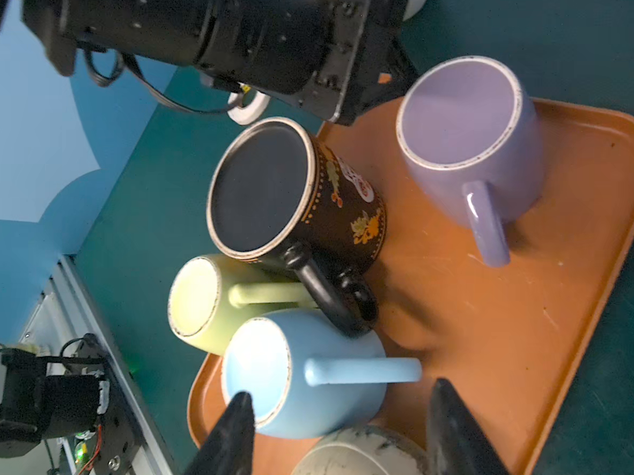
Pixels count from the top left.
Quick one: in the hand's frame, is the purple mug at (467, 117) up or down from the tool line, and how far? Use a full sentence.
From the hand camera's perspective, the purple mug at (467, 117) is offset from the gripper centerline by 3.7 cm up.
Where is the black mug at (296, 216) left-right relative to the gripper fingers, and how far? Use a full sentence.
Measured sideways from the fingers, the position of the black mug at (296, 216) is 1.7 cm to the left.
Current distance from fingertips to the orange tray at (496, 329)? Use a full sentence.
The distance separating the orange tray from the fingertips is 19.7 cm.
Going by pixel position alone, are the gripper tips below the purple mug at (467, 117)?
Yes.
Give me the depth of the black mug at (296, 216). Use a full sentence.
The z-distance from the camera to the black mug at (296, 216) is 23.1 cm.
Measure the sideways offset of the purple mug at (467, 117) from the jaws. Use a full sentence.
I need to move sideways to line up with the purple mug at (467, 117), and the move is 8.5 cm to the right.
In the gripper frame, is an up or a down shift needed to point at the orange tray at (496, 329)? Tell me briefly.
Go down.
